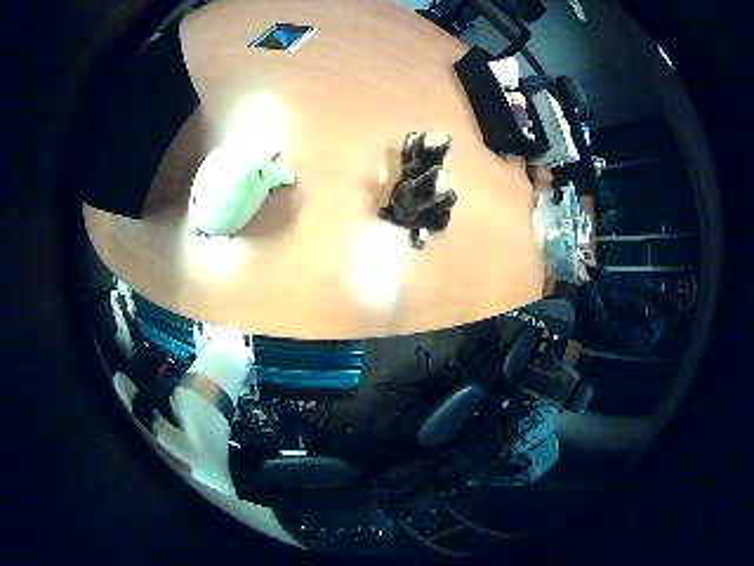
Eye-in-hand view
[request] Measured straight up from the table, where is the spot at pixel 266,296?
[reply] around 0.000 m
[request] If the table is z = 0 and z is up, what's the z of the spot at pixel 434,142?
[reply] around 0.132 m
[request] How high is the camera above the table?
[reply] around 0.314 m
